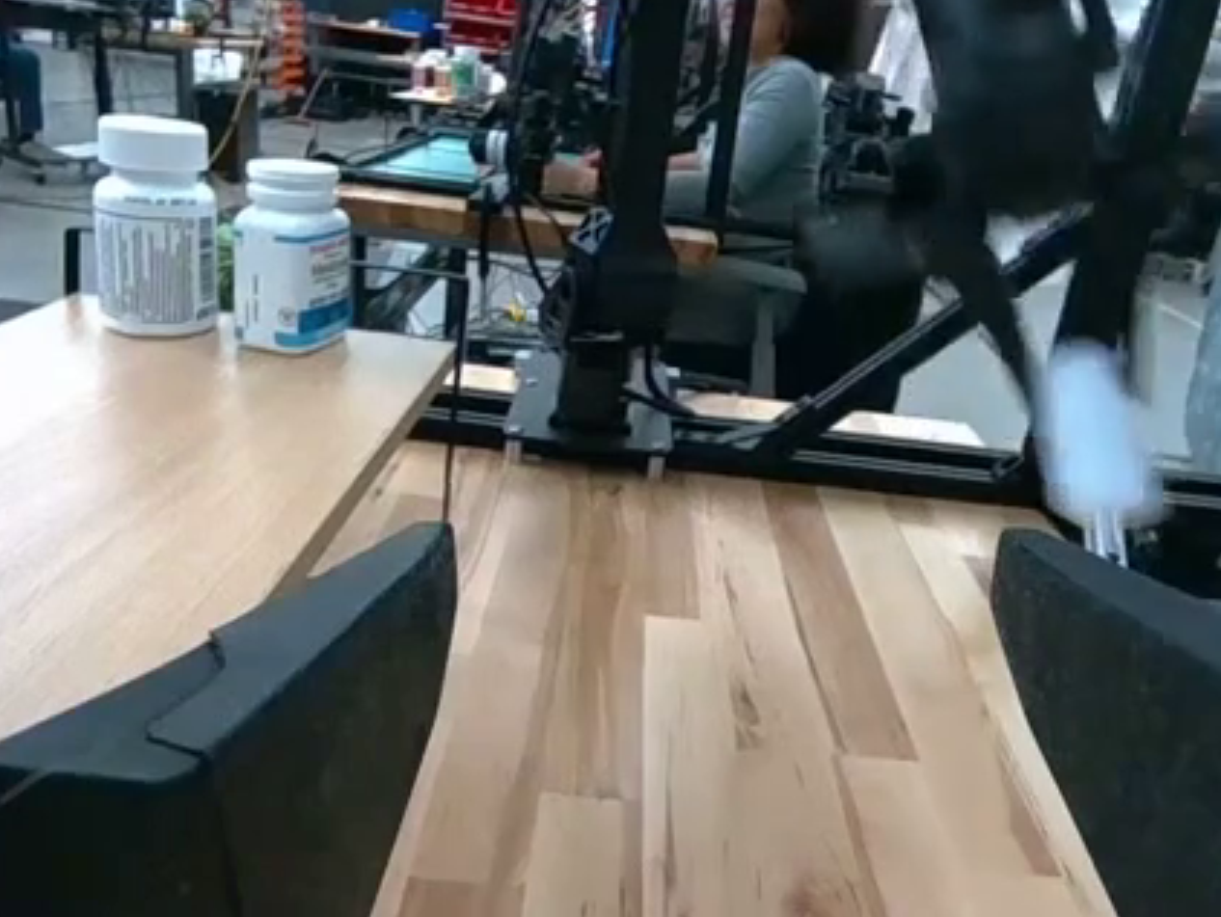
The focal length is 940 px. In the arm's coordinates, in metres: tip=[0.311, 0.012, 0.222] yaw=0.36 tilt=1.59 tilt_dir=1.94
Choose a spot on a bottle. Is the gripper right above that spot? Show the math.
Bottle: at (154, 201)
Spot straight below the gripper: below the picture
Gap right in the picture ≈ -0.226 m
Gap up in the picture ≈ 0.301 m
Picture right, in the arm's axes = (cos(yaw), sin(yaw)) = (cos(0.36), sin(0.36)) = (0.936, 0.352)
Picture up, in the arm's axes = (-sin(yaw), cos(yaw)) = (-0.352, 0.936)
Move = gap right · picture right + gap up · picture up = -0.226 · (0.936, 0.352) + 0.301 · (-0.352, 0.936) = (-0.317, 0.202) m
Target = tip + move = (0.311, 0.012) + (-0.317, 0.202) = (-0.006, 0.214) m
Distance to move = √((-0.317)² + 0.202²) = 0.376 m
Lined up (within 0.02 m)? 0.376 ≥ 0.02, so no
